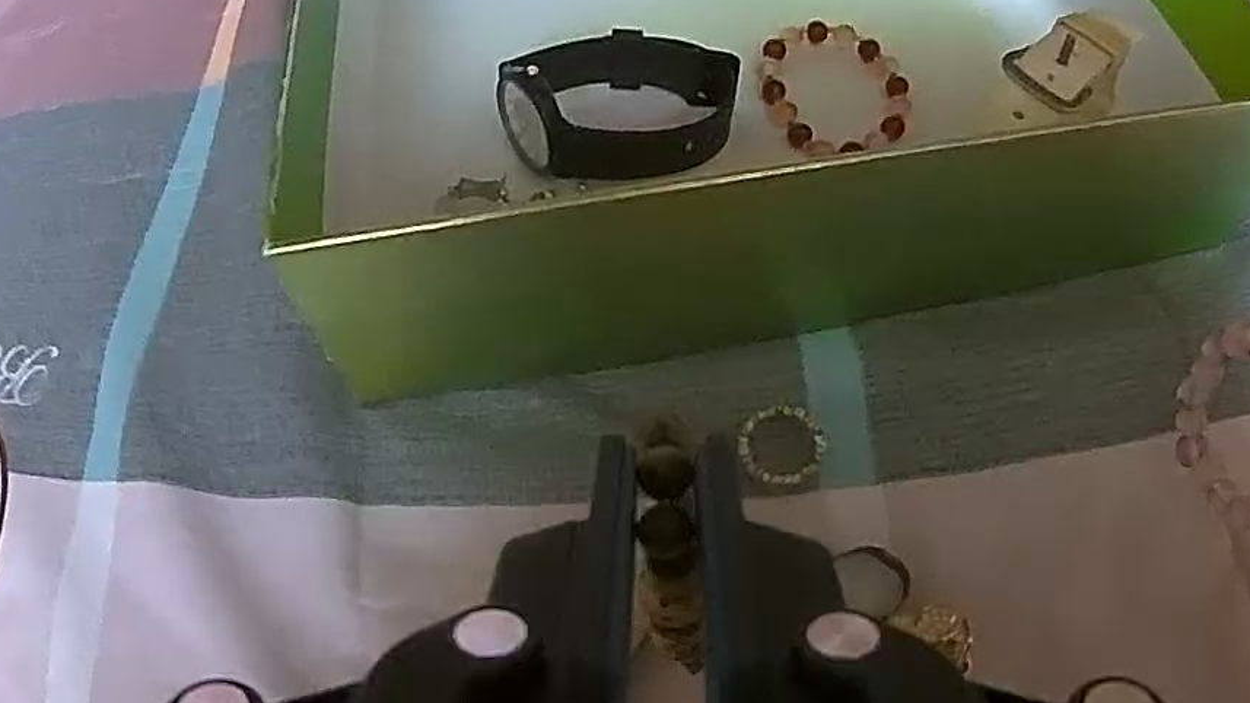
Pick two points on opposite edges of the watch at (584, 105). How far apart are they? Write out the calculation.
True size ≈ 7.3 cm
Edge pixels: (498, 105), (732, 105)
Size in pixels = 732 - 498 = 234 px
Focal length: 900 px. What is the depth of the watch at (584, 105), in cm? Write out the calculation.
Distance from the camera = focal length * true size / size in pixels = 900 * 7.3 / 234 = 28.1 cm
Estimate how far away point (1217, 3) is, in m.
0.233
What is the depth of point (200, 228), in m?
0.258
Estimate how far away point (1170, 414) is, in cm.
21.6
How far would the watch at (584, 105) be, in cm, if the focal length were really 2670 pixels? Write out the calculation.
Distance from the camera = focal length * true size / size in pixels = 2670 * 7.3 / 234 = 83.3 cm
